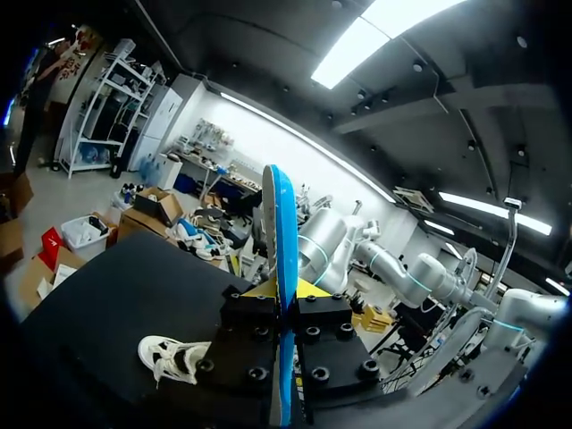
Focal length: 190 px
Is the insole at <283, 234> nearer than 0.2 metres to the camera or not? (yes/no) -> yes
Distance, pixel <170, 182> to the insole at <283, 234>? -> approx. 3.91 metres
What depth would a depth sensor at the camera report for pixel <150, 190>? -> approx. 1.33 metres
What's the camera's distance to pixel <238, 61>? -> approx. 3.35 metres
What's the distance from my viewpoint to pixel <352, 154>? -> approx. 4.73 metres
